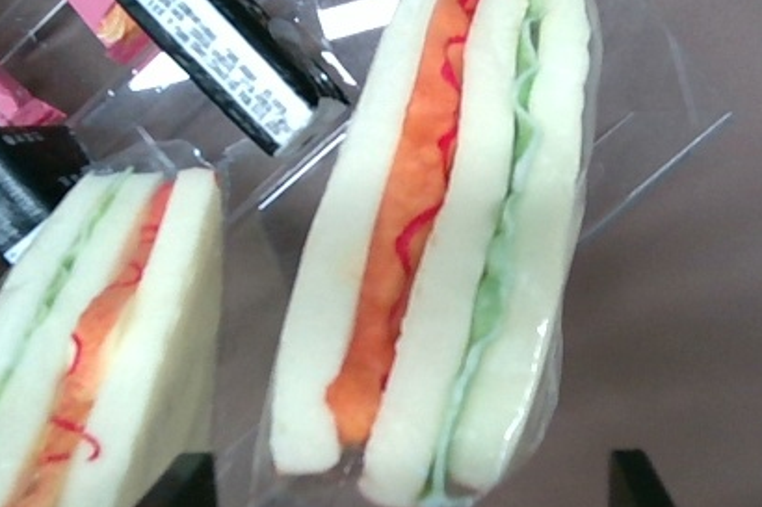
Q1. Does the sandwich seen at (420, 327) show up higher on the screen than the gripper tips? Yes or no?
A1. Yes.

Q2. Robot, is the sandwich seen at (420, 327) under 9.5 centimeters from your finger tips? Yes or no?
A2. Yes.

